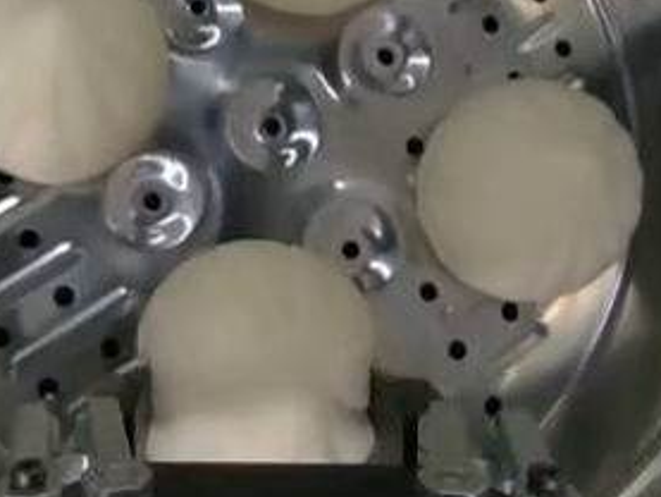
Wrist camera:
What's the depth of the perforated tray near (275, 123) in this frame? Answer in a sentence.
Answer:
The depth of the perforated tray near (275, 123) is 0.281 meters.
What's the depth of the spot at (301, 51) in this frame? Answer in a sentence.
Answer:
The depth of the spot at (301, 51) is 0.286 meters.
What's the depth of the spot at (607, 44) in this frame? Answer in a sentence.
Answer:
The depth of the spot at (607, 44) is 0.307 meters.
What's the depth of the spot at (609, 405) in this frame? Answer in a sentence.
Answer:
The depth of the spot at (609, 405) is 0.271 meters.
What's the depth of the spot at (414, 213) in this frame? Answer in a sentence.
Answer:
The depth of the spot at (414, 213) is 0.291 meters.
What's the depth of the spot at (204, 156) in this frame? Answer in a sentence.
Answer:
The depth of the spot at (204, 156) is 0.273 meters.
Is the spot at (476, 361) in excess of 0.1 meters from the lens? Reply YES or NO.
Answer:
YES
